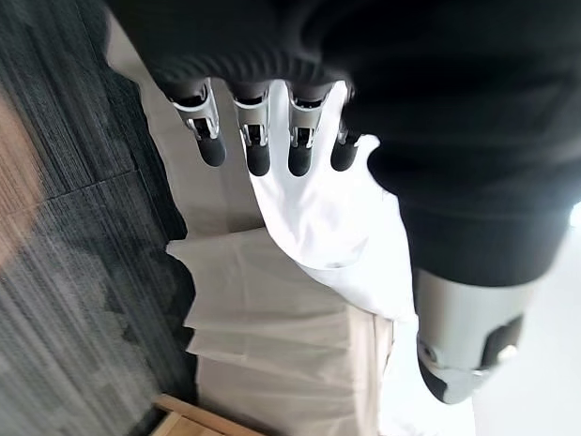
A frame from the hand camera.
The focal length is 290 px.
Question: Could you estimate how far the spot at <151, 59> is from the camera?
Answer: About 7.8 cm

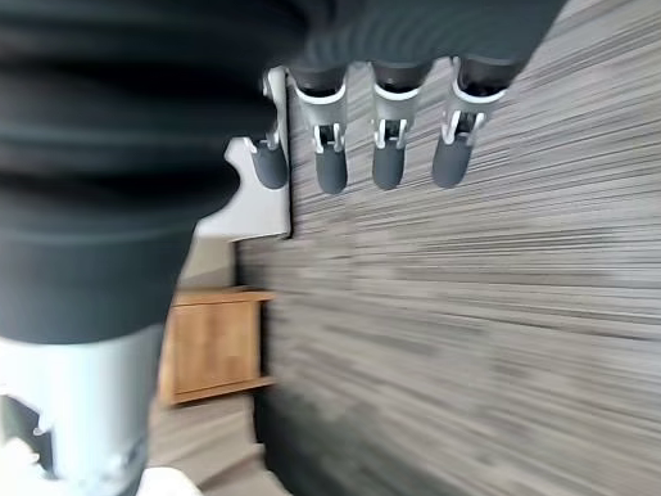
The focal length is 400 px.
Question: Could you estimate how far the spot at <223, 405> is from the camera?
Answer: About 147.3 cm

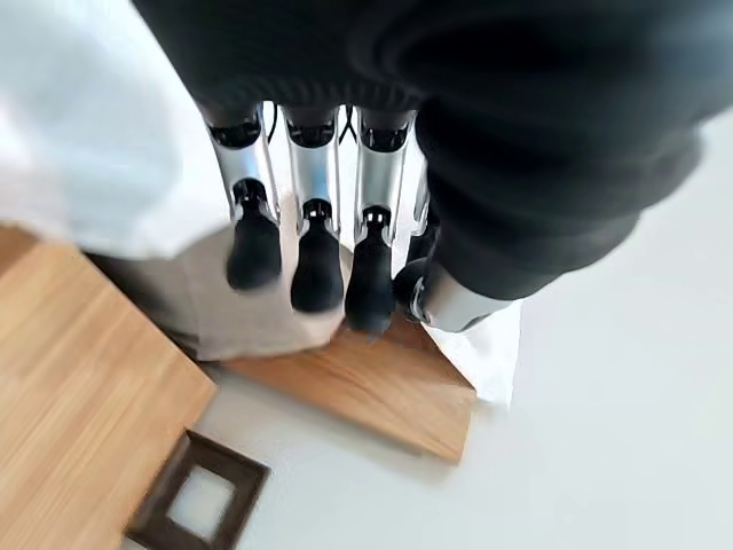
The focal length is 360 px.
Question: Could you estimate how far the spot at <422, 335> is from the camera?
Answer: About 61.5 cm

